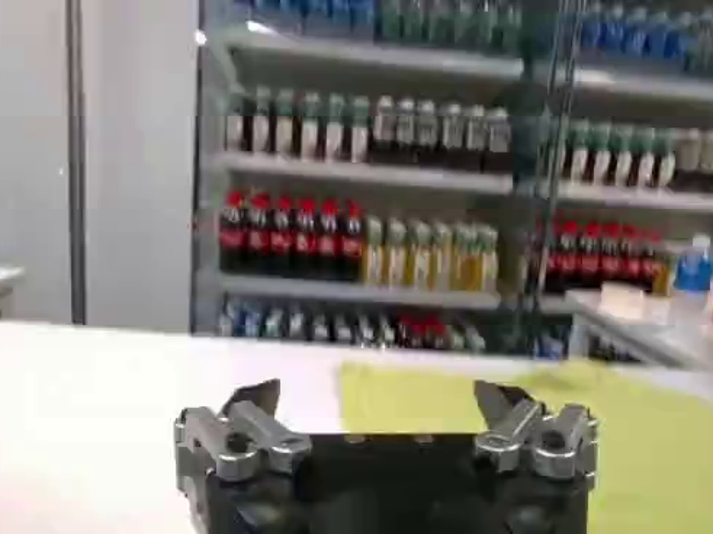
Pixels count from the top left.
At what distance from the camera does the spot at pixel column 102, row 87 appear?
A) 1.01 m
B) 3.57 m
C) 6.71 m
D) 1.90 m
D
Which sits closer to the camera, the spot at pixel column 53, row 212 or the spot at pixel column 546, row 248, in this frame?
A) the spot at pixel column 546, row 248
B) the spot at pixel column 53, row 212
A
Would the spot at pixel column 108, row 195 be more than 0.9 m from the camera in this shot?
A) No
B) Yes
B
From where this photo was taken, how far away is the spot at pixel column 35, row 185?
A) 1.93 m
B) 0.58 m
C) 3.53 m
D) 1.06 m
A
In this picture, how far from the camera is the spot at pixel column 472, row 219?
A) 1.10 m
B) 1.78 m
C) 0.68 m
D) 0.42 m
B
